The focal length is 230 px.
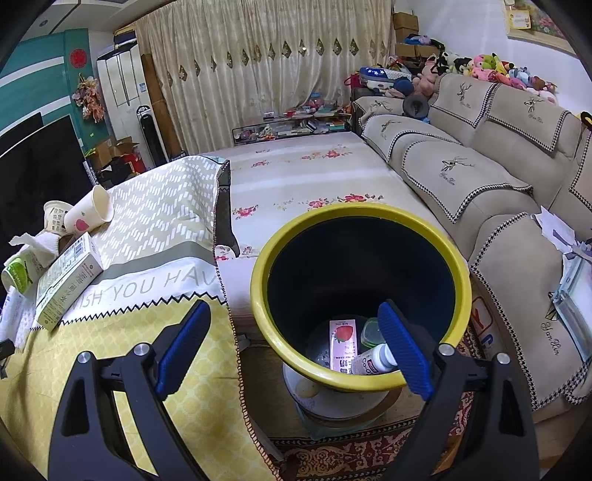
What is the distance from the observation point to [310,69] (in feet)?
6.671

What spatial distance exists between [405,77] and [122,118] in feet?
9.453

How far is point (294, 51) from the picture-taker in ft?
6.164

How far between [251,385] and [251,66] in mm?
2870

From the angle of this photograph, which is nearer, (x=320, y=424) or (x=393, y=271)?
(x=393, y=271)

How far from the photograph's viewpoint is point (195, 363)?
123mm

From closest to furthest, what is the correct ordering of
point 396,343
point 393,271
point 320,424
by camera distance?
point 396,343 < point 393,271 < point 320,424

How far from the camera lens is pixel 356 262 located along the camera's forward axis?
0.334 metres

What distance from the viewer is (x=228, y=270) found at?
88.6cm

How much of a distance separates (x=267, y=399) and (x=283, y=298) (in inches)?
24.28

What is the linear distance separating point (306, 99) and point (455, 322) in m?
2.736

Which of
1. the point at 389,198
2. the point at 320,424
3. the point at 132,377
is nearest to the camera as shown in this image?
the point at 132,377

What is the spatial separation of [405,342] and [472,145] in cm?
167.3

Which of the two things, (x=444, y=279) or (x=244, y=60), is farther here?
(x=244, y=60)

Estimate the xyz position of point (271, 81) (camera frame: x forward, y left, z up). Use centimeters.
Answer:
(215.8, 25.2, 187.0)

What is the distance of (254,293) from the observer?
0.213 m

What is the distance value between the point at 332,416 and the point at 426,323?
0.777ft

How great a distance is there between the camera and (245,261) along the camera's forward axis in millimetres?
911

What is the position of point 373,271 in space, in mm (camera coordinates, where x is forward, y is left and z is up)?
(333, -123, -44)

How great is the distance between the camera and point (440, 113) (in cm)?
132.9

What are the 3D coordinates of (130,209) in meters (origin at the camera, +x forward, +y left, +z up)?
(0.296, 0.262, 0.053)

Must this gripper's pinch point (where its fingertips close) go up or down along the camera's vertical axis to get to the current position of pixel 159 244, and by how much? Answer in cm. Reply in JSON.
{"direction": "up", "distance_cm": 3.4}

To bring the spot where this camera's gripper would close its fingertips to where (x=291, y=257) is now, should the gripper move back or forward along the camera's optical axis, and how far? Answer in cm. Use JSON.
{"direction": "forward", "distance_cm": 15.7}

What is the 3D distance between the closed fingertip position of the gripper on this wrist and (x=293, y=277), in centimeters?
17.5

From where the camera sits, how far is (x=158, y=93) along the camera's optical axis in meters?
1.903

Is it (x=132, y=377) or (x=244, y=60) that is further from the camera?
(x=244, y=60)

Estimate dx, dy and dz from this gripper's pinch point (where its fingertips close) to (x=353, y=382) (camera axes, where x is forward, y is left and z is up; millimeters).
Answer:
(11, -43, -66)
